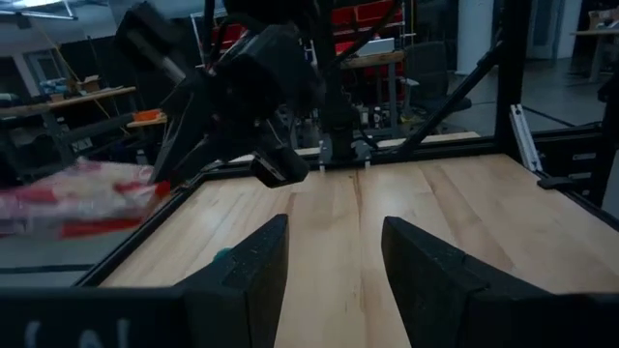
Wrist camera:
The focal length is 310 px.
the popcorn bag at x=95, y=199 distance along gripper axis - 6.4 cm
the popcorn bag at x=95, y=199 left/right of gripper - Left
